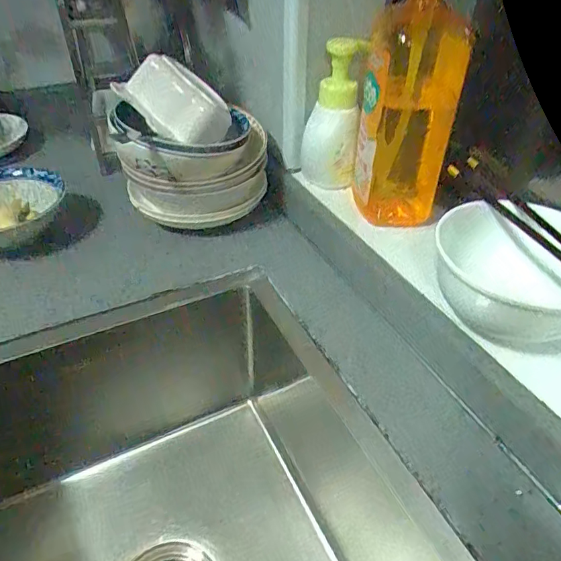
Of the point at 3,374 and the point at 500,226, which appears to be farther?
the point at 3,374

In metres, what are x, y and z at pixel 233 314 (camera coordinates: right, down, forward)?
(-0.055, 0.040, 0.540)

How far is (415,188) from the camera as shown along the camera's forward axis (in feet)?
1.728

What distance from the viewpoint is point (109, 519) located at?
1.745 ft

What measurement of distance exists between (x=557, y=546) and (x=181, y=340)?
394 mm

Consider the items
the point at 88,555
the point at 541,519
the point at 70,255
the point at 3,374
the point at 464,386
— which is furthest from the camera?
the point at 70,255

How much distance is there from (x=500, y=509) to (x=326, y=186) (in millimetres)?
387

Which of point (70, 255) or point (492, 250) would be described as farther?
point (70, 255)

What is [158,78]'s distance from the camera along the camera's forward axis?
1.610 feet

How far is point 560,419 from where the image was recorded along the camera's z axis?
0.331m

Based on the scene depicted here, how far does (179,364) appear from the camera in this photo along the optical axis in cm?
55.9

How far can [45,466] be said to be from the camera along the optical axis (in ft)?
1.764

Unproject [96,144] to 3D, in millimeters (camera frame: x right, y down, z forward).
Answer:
(-269, -199, 673)

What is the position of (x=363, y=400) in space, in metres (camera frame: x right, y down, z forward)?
(0.072, 0.104, 0.398)

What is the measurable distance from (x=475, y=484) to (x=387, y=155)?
12.35 inches

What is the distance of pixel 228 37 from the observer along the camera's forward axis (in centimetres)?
60.5

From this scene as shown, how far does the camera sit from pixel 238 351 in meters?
0.582

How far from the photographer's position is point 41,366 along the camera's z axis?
1.533 ft

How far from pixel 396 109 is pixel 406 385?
0.263 meters

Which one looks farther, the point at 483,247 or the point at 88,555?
the point at 88,555

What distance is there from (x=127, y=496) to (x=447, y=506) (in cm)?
38.6

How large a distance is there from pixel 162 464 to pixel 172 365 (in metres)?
0.134

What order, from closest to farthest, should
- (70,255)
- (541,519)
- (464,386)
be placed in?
(541,519)
(464,386)
(70,255)
